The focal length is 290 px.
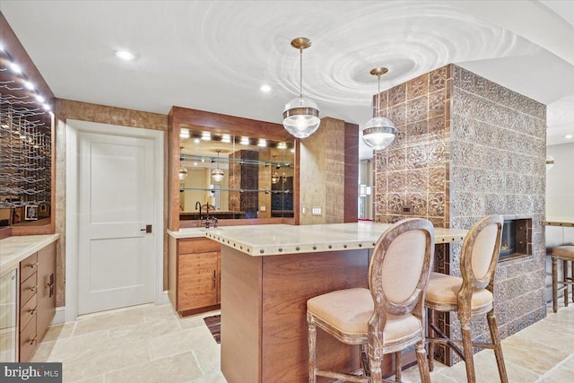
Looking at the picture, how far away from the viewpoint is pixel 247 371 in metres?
1.67

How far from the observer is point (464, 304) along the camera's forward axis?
5.41 ft

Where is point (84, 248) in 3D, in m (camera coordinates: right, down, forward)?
(-2.34, 0.66, 3.31)

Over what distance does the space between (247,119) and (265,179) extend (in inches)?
37.0

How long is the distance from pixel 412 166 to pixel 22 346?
11.1ft

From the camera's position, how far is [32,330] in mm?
2275

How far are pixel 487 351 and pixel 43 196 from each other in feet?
14.7

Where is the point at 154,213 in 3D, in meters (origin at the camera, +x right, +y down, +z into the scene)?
(-1.69, 0.29, 3.64)

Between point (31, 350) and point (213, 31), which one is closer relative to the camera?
point (213, 31)

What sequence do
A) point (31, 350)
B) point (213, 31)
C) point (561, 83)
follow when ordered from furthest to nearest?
1. point (561, 83)
2. point (31, 350)
3. point (213, 31)

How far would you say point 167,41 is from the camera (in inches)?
79.3

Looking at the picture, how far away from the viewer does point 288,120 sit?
221cm

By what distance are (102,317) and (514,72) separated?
4809 mm

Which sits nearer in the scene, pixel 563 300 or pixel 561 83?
pixel 561 83

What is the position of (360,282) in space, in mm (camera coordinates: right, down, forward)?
(483, 604, 1888)

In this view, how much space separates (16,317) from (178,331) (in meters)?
1.33

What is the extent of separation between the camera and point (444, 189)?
7.74ft

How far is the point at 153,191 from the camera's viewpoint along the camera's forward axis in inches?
144

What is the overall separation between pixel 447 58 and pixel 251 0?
159cm

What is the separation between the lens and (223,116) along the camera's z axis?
3.73 metres

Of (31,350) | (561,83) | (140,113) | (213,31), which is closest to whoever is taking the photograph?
(213,31)

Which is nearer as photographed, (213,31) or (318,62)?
(213,31)

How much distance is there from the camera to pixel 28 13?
170 centimetres
